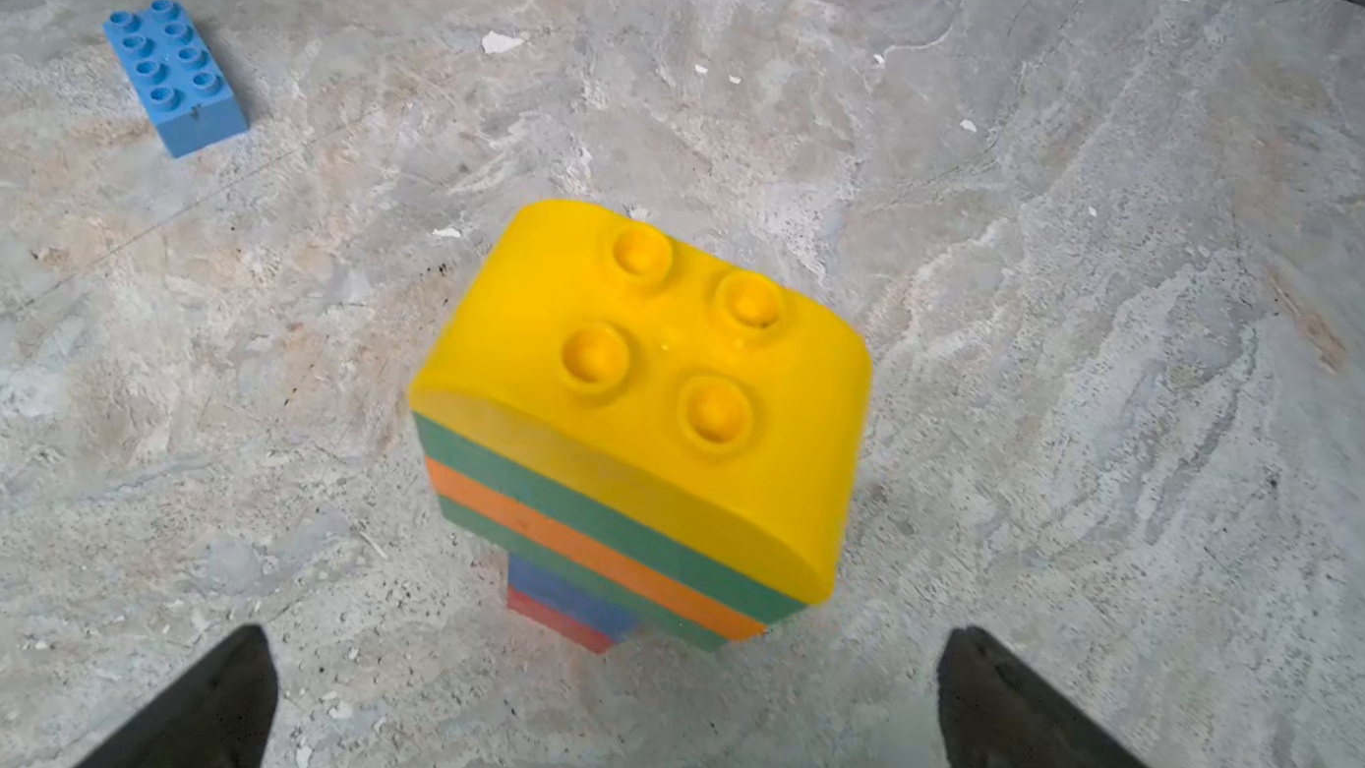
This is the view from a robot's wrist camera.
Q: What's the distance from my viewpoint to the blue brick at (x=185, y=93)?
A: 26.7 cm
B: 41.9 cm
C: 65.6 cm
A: A
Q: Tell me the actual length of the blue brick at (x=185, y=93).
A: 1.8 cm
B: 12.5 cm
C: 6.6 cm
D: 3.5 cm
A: C
